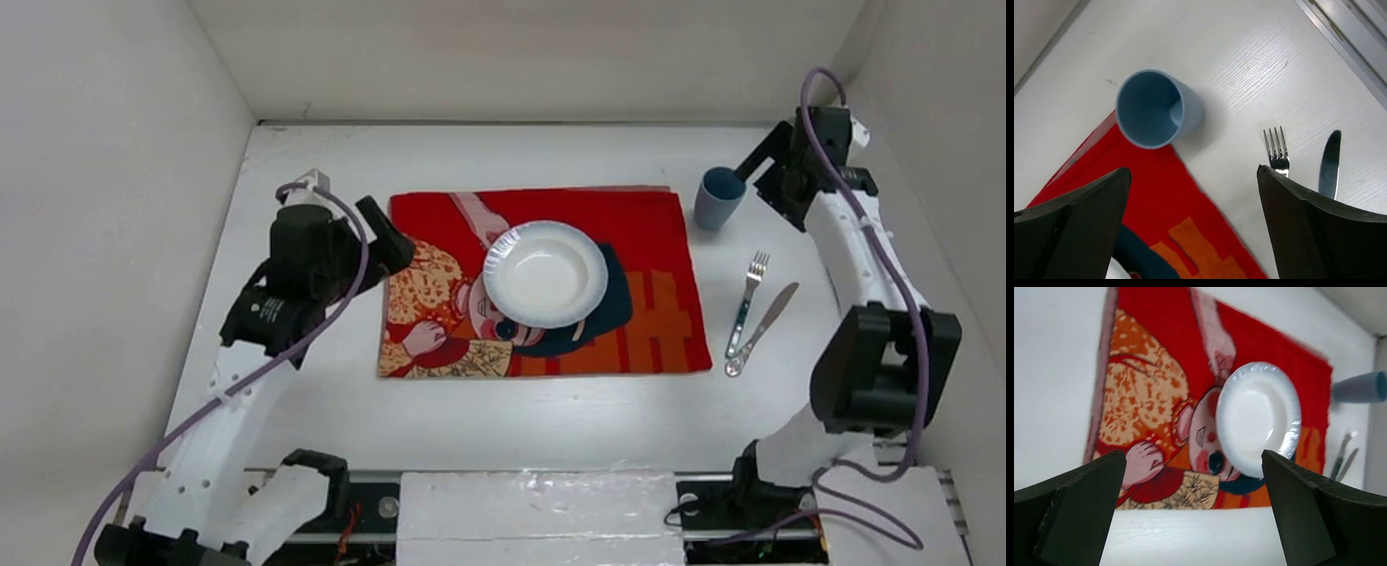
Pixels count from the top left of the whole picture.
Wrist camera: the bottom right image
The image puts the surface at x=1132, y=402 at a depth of 32.5 cm.
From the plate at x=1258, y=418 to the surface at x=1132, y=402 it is 24.4 cm.
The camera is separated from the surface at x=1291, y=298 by 52.1 cm.
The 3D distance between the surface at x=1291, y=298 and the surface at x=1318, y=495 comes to 57.5 cm.
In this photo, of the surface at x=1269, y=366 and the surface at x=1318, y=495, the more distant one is the surface at x=1269, y=366.
